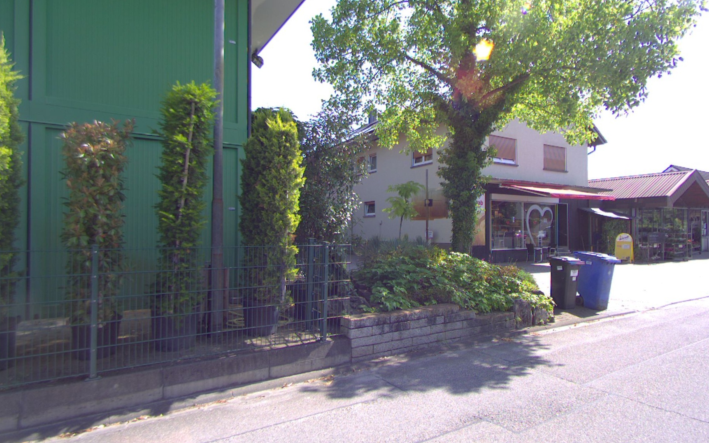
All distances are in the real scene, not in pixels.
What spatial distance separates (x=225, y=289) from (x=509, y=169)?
1608 cm

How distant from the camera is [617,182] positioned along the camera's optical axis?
79.2 feet

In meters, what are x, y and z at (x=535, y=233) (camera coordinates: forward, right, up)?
(21.36, 9.60, -0.60)

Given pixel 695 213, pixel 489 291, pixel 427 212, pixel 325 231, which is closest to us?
pixel 325 231

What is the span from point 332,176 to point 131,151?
3.14 meters

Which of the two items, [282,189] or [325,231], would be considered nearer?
[282,189]

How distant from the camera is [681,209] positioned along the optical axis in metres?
25.0

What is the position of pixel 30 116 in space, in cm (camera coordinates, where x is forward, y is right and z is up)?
(555, -441, 138)

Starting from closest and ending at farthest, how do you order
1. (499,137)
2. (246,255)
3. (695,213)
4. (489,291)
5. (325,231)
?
(246,255), (325,231), (489,291), (499,137), (695,213)

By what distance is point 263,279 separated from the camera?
173 inches

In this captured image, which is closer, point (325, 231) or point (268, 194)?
point (268, 194)

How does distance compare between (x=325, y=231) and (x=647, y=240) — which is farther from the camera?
(x=647, y=240)

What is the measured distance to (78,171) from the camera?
3472 mm

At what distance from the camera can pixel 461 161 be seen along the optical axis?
10570mm

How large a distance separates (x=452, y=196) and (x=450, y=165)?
0.90 meters

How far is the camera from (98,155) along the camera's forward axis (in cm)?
358

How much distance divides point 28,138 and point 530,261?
17402mm

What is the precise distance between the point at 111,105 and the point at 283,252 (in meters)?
3.89

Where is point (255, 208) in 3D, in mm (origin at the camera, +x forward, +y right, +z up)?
(4760, -1158, 150)

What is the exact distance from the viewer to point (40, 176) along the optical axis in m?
5.63

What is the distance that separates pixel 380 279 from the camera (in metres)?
6.27

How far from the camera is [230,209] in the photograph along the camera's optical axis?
7012 millimetres

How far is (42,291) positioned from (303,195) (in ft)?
12.5
